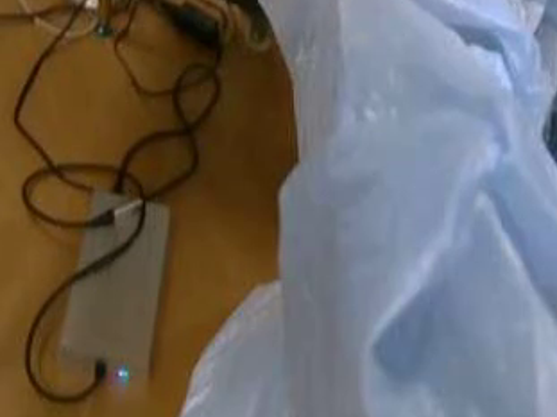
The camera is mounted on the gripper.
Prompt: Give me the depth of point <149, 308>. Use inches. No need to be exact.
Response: about 41 in

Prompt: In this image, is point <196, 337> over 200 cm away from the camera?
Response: no

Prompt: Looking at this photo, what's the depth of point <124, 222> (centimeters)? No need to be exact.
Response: about 112 cm

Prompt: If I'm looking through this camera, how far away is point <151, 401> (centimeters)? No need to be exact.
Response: about 100 cm

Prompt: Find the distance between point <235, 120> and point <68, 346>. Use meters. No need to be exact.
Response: about 0.53 m

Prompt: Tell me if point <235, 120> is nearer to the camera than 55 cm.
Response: no

